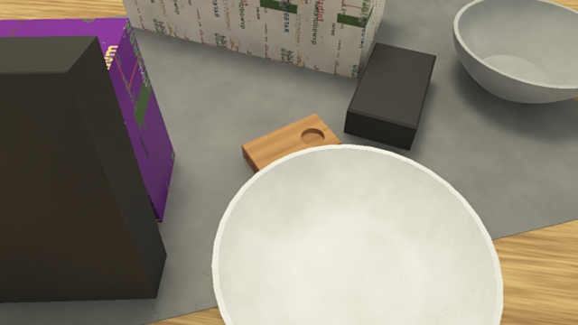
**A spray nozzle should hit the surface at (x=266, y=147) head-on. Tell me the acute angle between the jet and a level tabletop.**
Around 90 deg.

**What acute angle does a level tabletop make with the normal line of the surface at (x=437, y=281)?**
Around 56 deg.

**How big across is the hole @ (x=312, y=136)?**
Around 1.7 cm.

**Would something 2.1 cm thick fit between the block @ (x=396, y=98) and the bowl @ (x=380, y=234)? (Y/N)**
Y.

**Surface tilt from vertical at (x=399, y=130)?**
Around 0 deg.

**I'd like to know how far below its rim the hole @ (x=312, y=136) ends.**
Around 0.5 cm.

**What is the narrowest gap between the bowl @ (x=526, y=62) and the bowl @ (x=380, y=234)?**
Around 10.2 cm.

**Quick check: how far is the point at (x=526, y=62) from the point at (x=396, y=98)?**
Around 15.1 cm.

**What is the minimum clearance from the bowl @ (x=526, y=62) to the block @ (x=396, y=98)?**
Around 1.5 cm.

